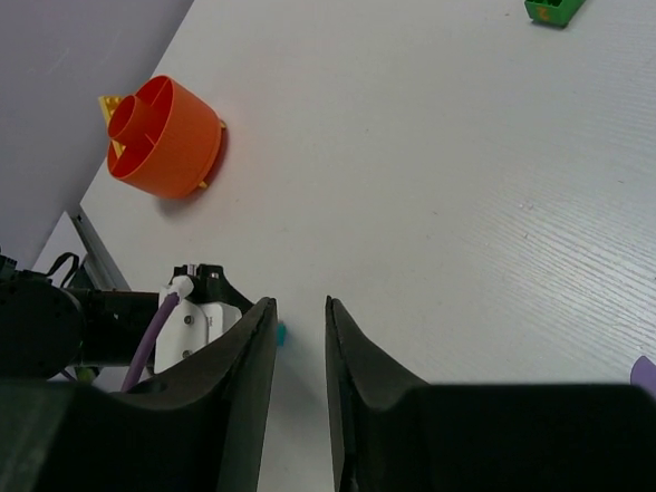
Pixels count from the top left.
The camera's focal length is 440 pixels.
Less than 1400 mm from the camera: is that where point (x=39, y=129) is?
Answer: yes
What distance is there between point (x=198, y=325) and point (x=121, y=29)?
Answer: approximately 784 mm
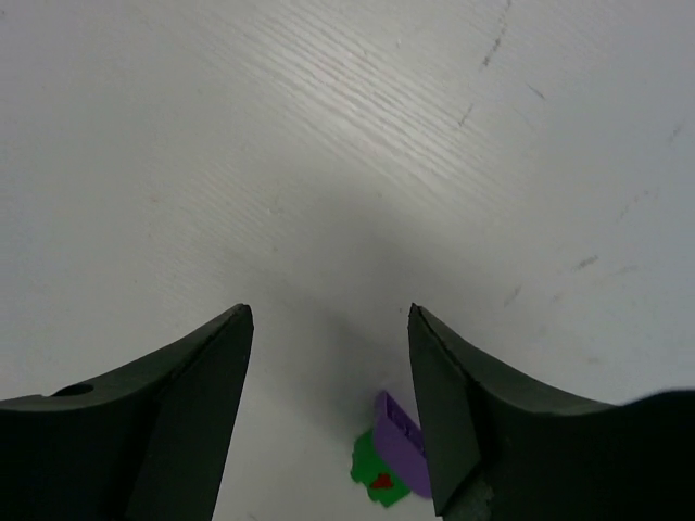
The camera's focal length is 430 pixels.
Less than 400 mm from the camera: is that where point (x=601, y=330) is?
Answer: yes
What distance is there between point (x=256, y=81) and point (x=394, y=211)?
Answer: approximately 103 mm
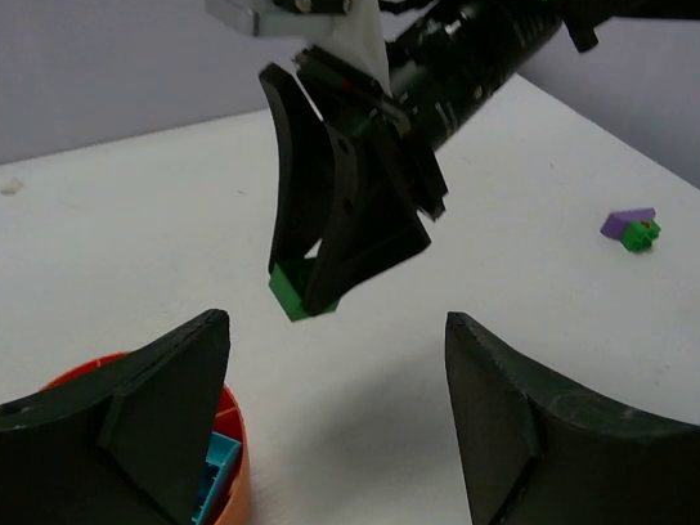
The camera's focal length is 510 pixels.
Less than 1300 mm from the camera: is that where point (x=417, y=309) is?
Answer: yes
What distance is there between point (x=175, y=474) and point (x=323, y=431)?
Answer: approximately 328 mm
